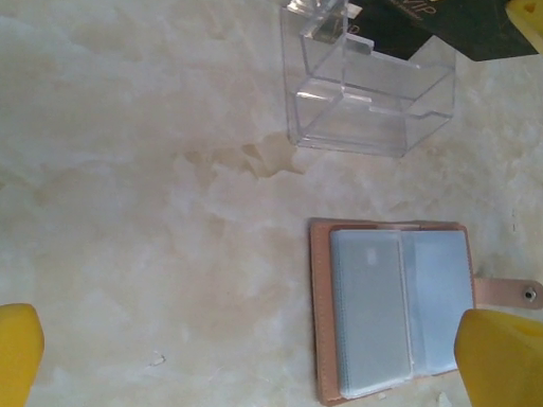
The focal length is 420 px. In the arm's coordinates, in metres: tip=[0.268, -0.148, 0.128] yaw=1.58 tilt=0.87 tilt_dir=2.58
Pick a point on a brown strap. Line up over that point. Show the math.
Brown strap: pixel (492, 292)
Going straight down, the gripper lands at: (110, 301)
Offset right in the image ~ 0.295 m
Offset up in the image ~ 0.001 m
Image right, in the arm's axes = (cos(yaw), sin(yaw)) = (cos(1.58), sin(1.58)) = (-0.009, 1.000)
Image up, in the arm's axes = (-sin(yaw), cos(yaw)) = (-1.000, -0.009)
Move = offset right * image right + offset up * image up = 0.295 * (-0.009, 1.000) + 0.001 * (-1.000, -0.009) = (-0.004, 0.295) m
Target = tip + move = (0.268, -0.148) + (-0.004, 0.295) = (0.264, 0.147) m
Distance to move = sqrt((-0.004)**2 + 0.295**2) = 0.295 m
Lined up before moving (within 0.02 m)? 0.295 >= 0.02, so no
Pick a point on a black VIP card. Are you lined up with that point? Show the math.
Black VIP card: pixel (459, 7)
Going straight down, the gripper lands at: (110, 301)
Offset right in the image ~ 0.133 m
Offset up in the image ~ 0.144 m
Image right, in the arm's axes = (cos(yaw), sin(yaw)) = (cos(1.58), sin(1.58)) = (-0.009, 1.000)
Image up, in the arm's axes = (-sin(yaw), cos(yaw)) = (-1.000, -0.009)
Move = offset right * image right + offset up * image up = 0.133 * (-0.009, 1.000) + 0.144 * (-1.000, -0.009) = (-0.145, 0.132) m
Target = tip + move = (0.268, -0.148) + (-0.145, 0.132) = (0.123, -0.016) m
Distance to move = sqrt((-0.145)**2 + 0.132**2) = 0.196 m
Lined up (within 0.02 m)? 0.196 >= 0.02, so no
